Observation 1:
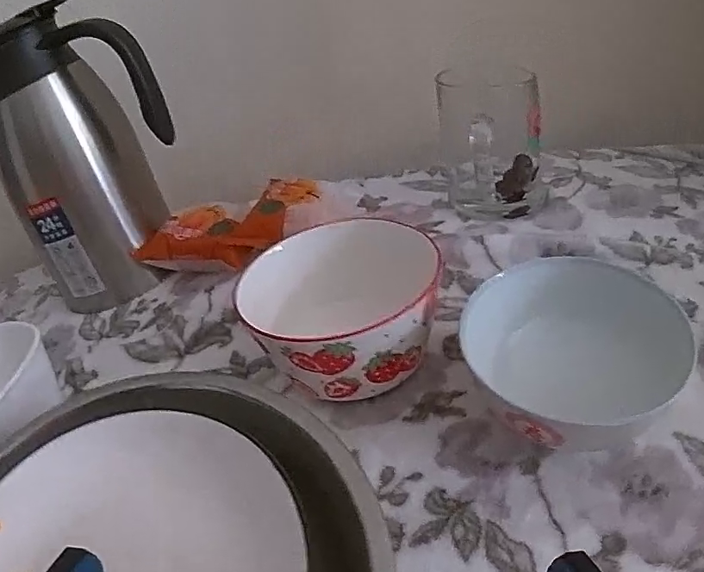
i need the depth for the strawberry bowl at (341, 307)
13.5 in.

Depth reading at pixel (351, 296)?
13.4 in.

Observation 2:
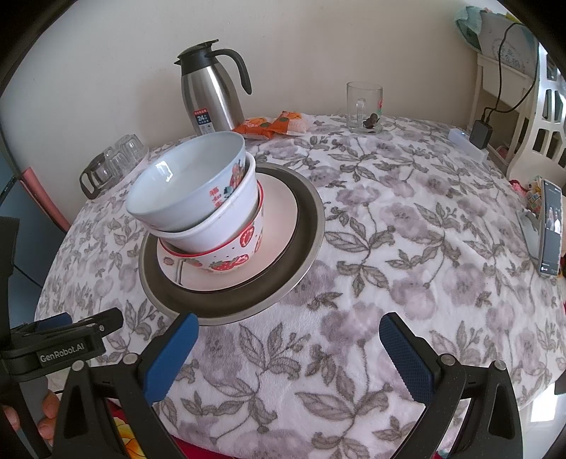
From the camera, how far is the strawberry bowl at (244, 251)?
7.8 in.

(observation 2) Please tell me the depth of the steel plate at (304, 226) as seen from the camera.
8.8 in.

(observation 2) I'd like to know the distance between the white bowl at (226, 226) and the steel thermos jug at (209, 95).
15.5 in.

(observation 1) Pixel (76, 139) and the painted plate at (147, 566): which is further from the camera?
Pixel (76, 139).

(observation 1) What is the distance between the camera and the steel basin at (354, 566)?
5.9 in.

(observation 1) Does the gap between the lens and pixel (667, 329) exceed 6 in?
Yes.

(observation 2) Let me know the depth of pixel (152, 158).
21.7 in.

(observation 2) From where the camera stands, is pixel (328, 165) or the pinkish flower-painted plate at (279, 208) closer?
The pinkish flower-painted plate at (279, 208).

